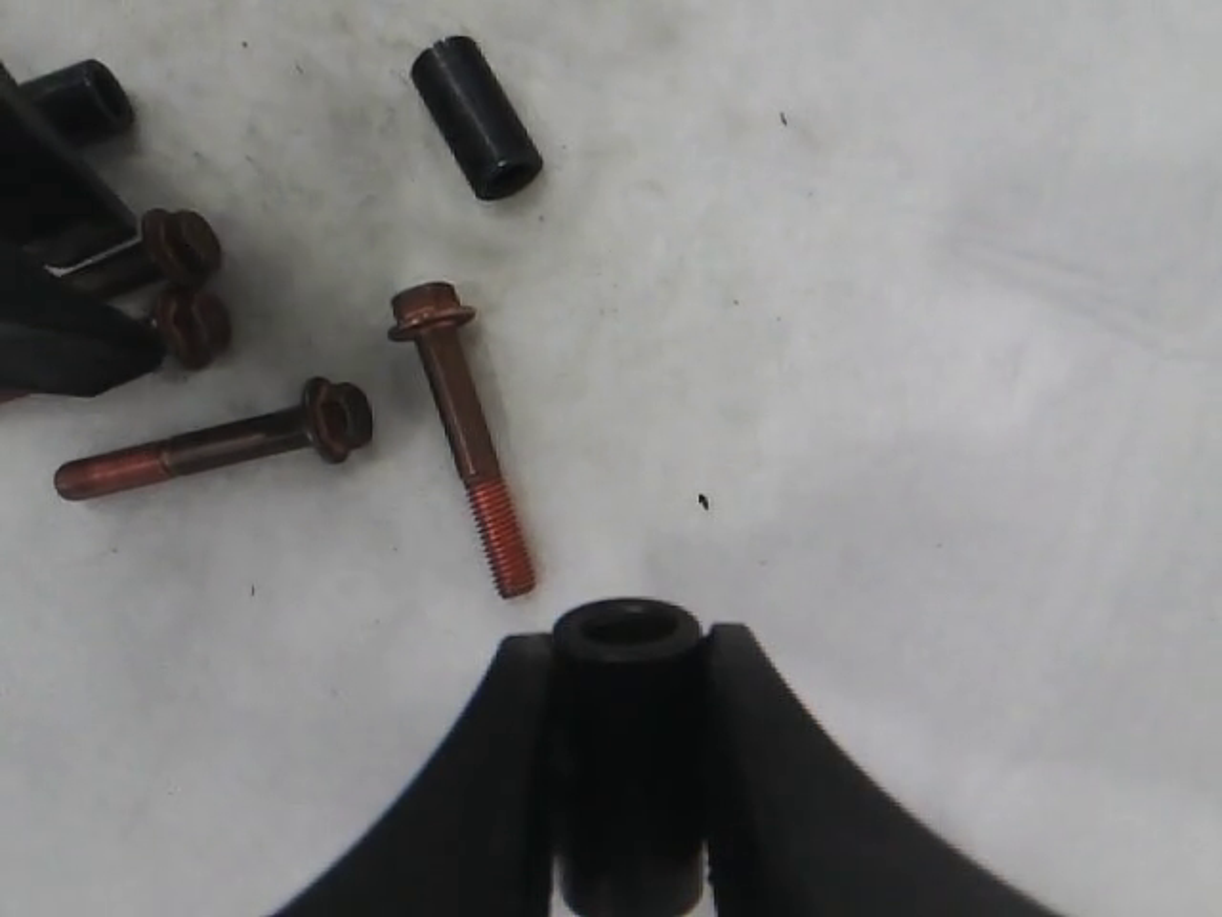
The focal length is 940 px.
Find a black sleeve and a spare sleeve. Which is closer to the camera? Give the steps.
Black sleeve: pixel (621, 767), depth ≈ 10.1 cm
Spare sleeve: pixel (480, 119), depth ≈ 20.5 cm
Comparison: 10.1 < 20.5
Closer to the camera: black sleeve
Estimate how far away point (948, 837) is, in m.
0.202
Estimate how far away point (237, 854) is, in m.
0.213
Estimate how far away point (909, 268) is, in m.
0.208
